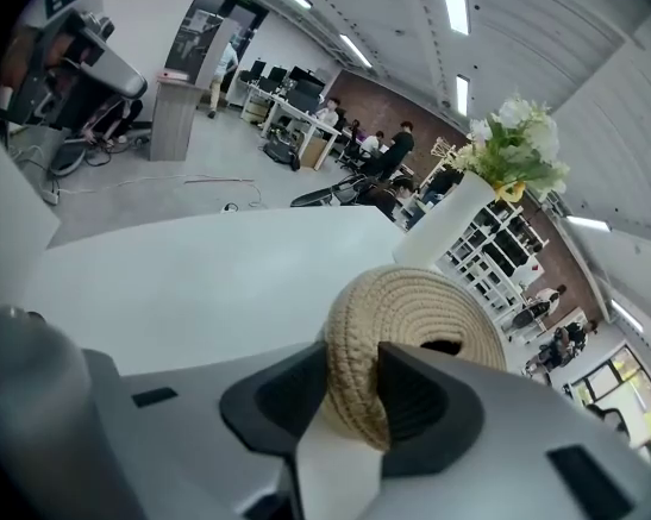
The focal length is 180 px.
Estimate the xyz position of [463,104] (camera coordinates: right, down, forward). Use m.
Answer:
(2.261, -2.728, 1.894)

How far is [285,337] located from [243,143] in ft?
10.347

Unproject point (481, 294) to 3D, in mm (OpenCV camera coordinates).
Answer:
(3502, 821, 3121)

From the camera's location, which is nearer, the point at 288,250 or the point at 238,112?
the point at 288,250

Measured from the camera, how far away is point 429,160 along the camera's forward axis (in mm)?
3567

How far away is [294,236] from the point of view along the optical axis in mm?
265

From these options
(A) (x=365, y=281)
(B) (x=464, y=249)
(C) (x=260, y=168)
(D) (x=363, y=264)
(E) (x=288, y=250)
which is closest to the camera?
(A) (x=365, y=281)

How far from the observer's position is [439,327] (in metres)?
0.142

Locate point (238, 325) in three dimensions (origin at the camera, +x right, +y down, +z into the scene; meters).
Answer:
(-0.078, 0.057, 0.150)

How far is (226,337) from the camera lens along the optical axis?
0.138 m

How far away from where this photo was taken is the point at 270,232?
246mm

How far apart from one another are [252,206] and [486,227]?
4.273m

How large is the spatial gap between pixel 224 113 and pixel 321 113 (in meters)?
2.418

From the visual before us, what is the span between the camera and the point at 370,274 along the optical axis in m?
0.149

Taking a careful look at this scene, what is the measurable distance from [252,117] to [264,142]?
130.5 cm

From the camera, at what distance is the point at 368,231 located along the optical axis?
40.1 cm

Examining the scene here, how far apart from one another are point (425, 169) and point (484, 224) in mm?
1951

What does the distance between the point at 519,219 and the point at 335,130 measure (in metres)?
4.058

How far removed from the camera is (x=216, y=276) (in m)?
0.168

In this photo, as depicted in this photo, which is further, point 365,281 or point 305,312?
point 305,312

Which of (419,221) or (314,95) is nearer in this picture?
(419,221)

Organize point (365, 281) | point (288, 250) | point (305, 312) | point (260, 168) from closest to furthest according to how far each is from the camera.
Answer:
1. point (365, 281)
2. point (305, 312)
3. point (288, 250)
4. point (260, 168)

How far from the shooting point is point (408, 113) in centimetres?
346.2
